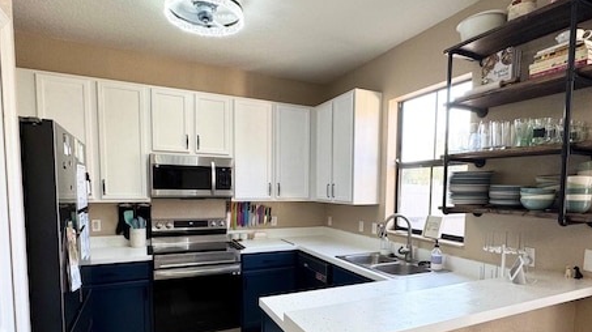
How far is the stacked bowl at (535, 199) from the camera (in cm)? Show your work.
Edge pixels: (519, 195), (556, 195)
Real size ~ 17.9 cm
Size in the image = 556 - 519 = 37 px
Focal length ~ 340 px
Distance = focal length * real size / size in the image = 340 * 17.9 / 37 = 164.5 cm
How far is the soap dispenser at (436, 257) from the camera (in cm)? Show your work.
Edge pixels: (437, 240), (436, 271)
Real size ~ 22.8 cm
Size in the image = sqrt((437 - 436)**2 + (271 - 240)**2) = 31 px
Distance = focal length * real size / size in the image = 340 * 22.8 / 31 = 250.1 cm
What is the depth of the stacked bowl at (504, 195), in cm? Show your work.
Edge pixels: (488, 195), (520, 195)
Real size ~ 17.0 cm
Size in the image = 520 - 488 = 32 px
Distance = focal length * real size / size in the image = 340 * 17.0 / 32 = 180.6 cm
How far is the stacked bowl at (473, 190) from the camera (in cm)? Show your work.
Edge pixels: (448, 187), (490, 187)
Real size ~ 24.6 cm
Size in the image = 490 - 448 = 42 px
Distance = focal length * real size / size in the image = 340 * 24.6 / 42 = 199.1 cm
